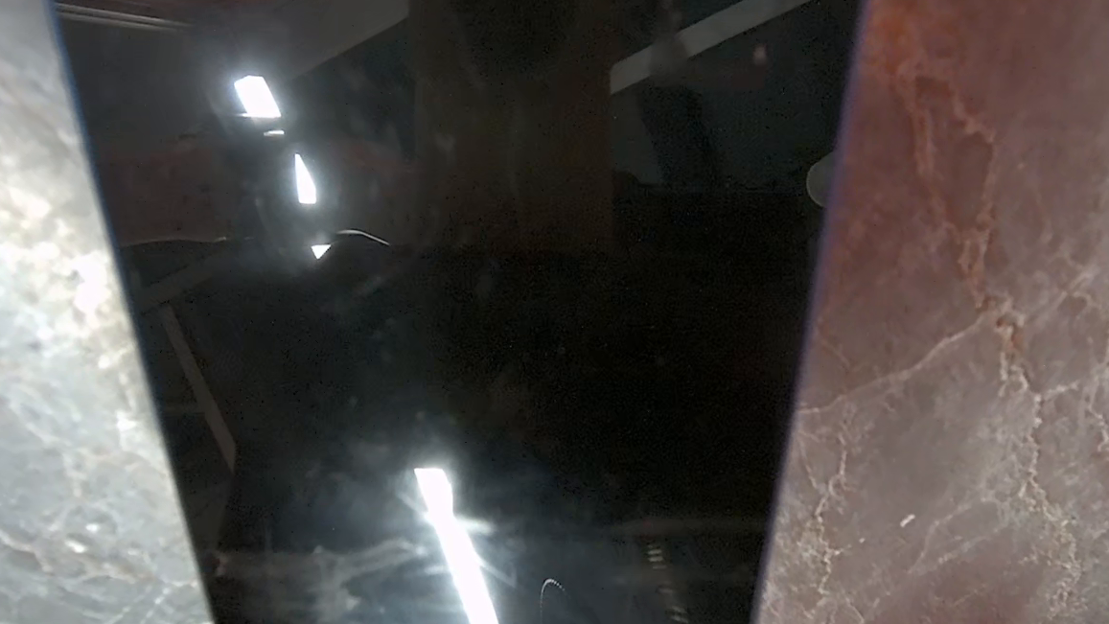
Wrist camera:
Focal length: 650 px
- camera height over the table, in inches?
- 3.0 inches
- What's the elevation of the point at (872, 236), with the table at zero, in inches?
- 0.0 inches
